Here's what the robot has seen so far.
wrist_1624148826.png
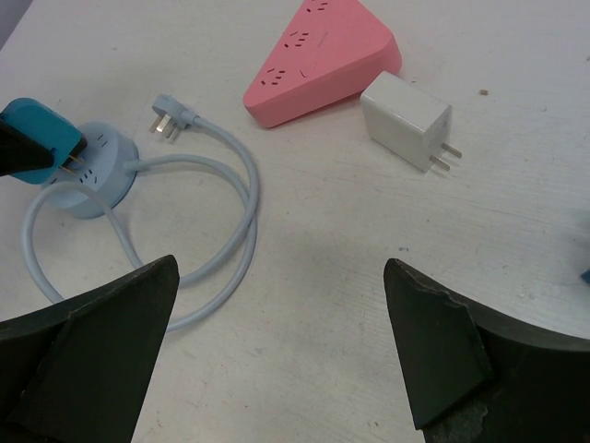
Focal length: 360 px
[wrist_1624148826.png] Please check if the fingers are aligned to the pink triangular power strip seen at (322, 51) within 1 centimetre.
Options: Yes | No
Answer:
No
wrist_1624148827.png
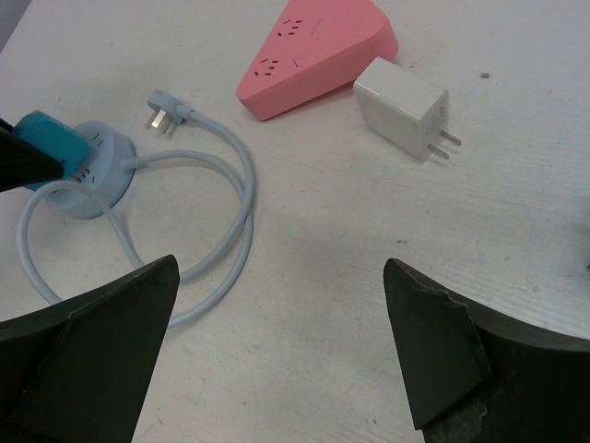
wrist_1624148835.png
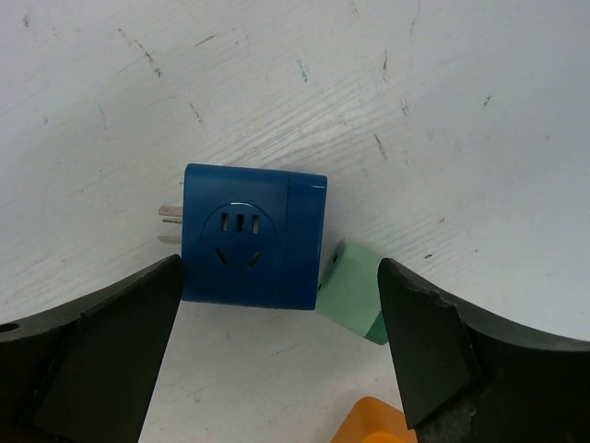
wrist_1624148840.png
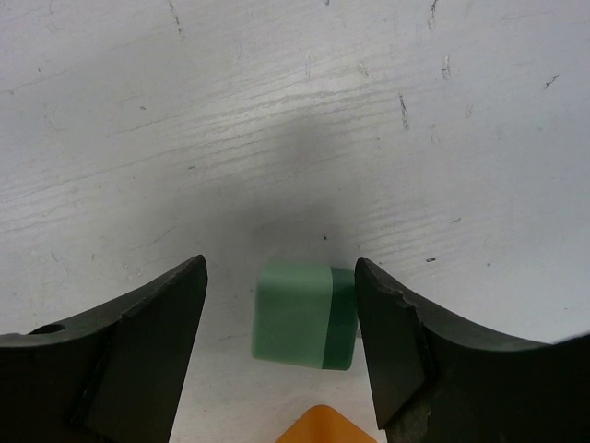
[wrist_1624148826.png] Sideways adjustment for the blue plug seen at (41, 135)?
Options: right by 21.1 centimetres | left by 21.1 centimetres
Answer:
left by 21.1 centimetres
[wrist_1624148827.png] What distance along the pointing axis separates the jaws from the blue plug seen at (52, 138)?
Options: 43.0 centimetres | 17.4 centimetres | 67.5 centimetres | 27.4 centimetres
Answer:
17.4 centimetres
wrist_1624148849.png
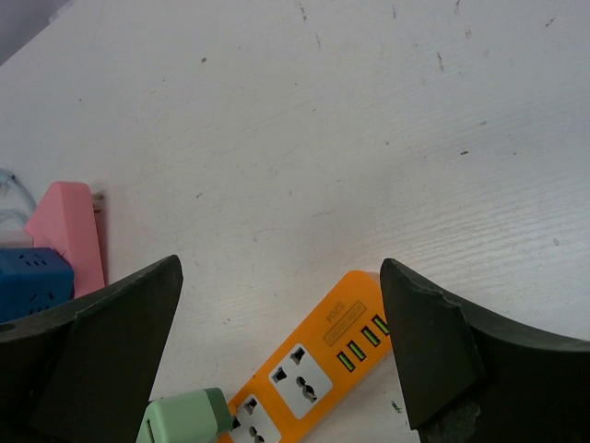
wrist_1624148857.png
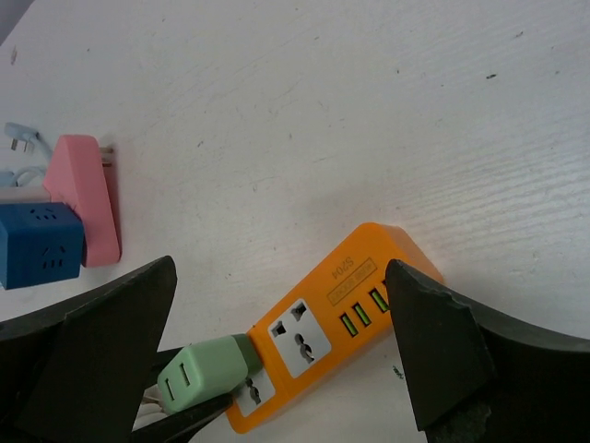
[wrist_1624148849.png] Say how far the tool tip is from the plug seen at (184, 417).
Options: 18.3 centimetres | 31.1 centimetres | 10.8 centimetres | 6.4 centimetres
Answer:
10.8 centimetres
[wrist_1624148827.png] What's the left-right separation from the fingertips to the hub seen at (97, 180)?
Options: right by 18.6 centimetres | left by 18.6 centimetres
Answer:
left by 18.6 centimetres
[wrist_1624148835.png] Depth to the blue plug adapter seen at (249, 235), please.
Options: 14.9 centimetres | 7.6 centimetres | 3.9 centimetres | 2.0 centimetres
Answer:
14.9 centimetres
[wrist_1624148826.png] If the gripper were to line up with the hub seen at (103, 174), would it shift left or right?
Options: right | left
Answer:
left
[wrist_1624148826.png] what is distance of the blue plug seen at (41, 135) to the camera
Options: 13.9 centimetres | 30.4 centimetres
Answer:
30.4 centimetres
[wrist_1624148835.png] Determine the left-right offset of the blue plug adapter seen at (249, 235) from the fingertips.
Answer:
left by 1.2 centimetres
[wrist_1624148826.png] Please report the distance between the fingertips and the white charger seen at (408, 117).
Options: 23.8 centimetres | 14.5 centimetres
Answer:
14.5 centimetres
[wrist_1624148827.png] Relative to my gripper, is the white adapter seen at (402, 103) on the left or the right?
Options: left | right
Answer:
right
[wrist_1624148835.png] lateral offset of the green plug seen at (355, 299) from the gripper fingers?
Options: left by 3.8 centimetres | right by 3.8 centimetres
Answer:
right by 3.8 centimetres
